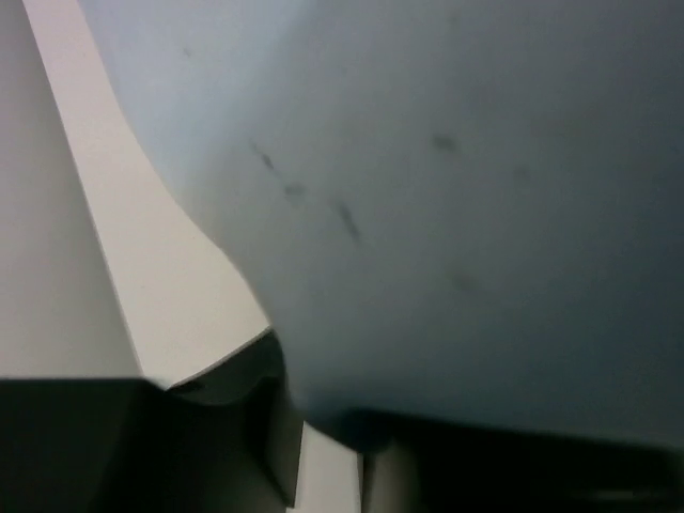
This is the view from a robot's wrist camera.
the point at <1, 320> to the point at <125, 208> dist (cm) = 15.9
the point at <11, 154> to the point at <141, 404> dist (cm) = 48.0
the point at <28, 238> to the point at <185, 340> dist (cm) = 21.1
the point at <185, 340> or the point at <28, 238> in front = point at <185, 340>
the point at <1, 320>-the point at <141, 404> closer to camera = point at <141, 404>
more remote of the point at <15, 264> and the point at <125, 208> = point at <15, 264>
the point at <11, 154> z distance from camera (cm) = 39.0
